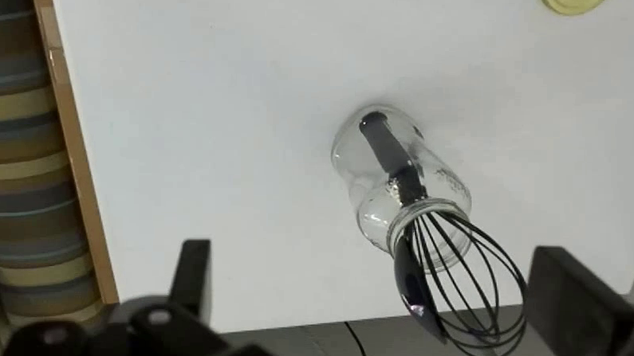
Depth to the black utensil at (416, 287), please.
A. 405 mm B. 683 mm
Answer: A. 405 mm
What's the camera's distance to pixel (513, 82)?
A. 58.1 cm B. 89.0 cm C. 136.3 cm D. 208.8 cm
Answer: A. 58.1 cm
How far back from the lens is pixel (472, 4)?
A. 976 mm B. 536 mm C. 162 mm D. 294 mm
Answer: B. 536 mm
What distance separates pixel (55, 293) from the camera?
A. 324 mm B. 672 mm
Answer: B. 672 mm
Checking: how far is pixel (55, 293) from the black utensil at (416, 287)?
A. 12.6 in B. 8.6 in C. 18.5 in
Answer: C. 18.5 in
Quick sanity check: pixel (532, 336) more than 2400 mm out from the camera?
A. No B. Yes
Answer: A. No
